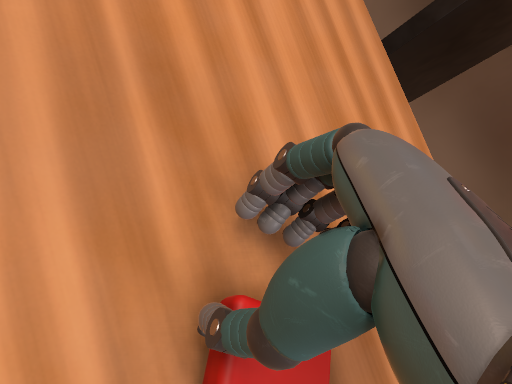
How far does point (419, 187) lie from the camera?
0.098 meters

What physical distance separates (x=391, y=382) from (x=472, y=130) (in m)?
1.153

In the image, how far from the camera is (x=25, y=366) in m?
0.142

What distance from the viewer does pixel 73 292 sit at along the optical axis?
0.160m

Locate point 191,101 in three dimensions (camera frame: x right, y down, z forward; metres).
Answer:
(-0.041, -0.057, 0.236)

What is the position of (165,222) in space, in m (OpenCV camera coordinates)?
(-0.048, 0.016, 0.197)

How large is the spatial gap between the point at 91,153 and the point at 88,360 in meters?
0.095

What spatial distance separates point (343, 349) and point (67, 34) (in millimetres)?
249

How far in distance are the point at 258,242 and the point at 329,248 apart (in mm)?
133

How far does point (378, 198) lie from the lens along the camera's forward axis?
0.101 m

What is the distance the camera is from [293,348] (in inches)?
4.39

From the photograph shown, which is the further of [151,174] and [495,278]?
[151,174]

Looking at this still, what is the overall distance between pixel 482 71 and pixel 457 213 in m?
1.295

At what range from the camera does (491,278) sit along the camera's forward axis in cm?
7.4

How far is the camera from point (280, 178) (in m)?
0.184

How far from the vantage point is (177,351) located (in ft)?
0.585

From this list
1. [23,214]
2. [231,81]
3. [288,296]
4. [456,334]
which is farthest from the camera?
[231,81]

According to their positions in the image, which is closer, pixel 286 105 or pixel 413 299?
pixel 413 299

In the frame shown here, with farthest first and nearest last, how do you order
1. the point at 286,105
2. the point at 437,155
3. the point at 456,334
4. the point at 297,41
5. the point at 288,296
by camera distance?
the point at 437,155
the point at 297,41
the point at 286,105
the point at 288,296
the point at 456,334

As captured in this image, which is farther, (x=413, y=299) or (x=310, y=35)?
(x=310, y=35)

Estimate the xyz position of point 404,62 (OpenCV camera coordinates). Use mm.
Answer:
(318, -277, 798)

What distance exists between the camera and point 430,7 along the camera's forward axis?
0.663 metres

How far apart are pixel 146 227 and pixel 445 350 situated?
0.497 ft
